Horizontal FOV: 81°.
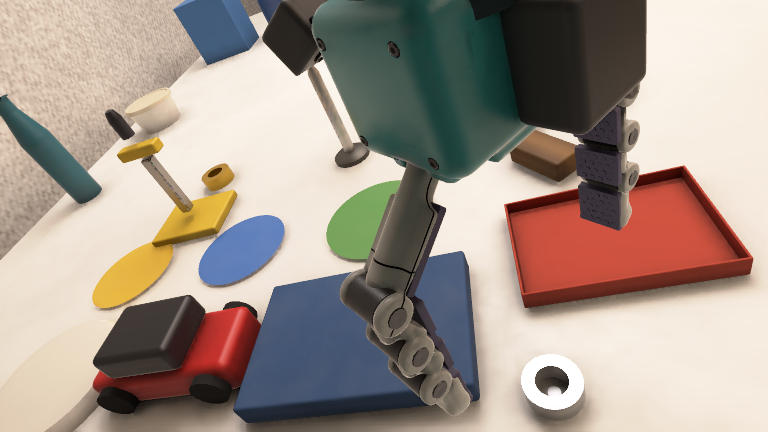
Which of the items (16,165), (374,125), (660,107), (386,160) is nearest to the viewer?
(374,125)

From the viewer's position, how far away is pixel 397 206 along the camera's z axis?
0.484 feet

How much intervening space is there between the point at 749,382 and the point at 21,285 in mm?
835

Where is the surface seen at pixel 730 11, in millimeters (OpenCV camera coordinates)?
(412, -243, 538)

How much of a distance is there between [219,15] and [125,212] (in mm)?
702

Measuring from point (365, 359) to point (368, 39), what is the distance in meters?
0.258

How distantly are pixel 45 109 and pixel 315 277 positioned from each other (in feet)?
2.949

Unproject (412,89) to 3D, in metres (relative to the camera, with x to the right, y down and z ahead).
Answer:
(0.007, -0.031, 0.112)

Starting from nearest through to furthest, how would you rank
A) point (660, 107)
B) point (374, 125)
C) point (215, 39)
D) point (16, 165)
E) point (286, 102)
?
point (374, 125) → point (660, 107) → point (286, 102) → point (16, 165) → point (215, 39)

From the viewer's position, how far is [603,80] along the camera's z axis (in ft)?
0.368

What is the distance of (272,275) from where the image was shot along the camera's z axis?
0.470 metres

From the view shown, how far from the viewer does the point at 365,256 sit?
43.6 cm

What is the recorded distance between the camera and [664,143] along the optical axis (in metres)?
0.412

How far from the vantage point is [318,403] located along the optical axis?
314 millimetres

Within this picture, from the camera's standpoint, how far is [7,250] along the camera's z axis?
84.5 cm

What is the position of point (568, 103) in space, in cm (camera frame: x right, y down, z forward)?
(4.6, -2.8, 11.3)

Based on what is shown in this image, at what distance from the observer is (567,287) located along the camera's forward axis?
1.041ft

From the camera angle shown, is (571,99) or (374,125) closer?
(571,99)

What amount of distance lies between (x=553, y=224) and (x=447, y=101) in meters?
0.297

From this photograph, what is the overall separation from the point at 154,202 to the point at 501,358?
60.7cm

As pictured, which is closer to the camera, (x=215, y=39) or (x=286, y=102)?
(x=286, y=102)

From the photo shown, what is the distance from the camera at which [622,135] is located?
20.5 cm

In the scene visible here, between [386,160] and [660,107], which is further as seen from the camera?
[386,160]
